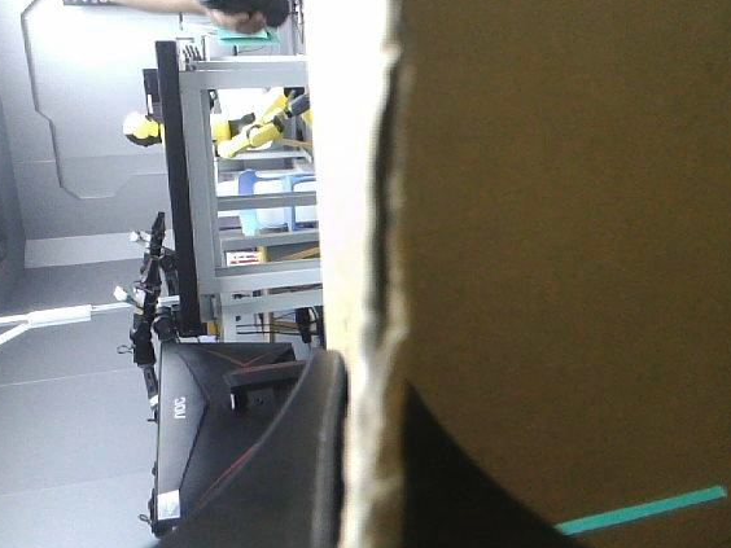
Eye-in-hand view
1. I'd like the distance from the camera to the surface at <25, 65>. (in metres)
4.086 metres
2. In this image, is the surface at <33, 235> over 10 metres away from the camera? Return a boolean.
false
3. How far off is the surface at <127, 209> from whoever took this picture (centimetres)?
439.5 centimetres
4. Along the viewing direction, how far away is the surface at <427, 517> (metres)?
0.069 metres
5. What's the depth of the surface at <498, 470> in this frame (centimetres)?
11.4 centimetres
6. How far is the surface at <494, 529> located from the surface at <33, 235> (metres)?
4.910 metres
